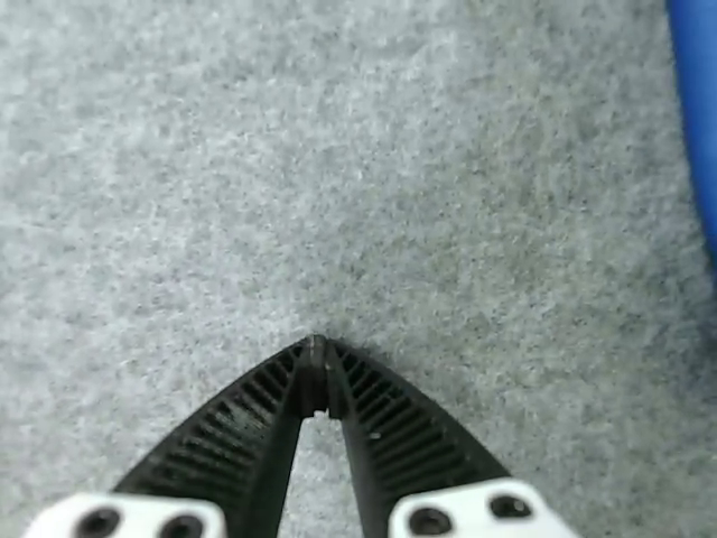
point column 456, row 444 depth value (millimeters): 88
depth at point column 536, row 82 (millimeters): 119
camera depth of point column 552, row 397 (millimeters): 127
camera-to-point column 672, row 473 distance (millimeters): 128
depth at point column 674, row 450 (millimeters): 127
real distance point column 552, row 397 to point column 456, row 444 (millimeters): 51
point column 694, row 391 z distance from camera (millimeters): 125
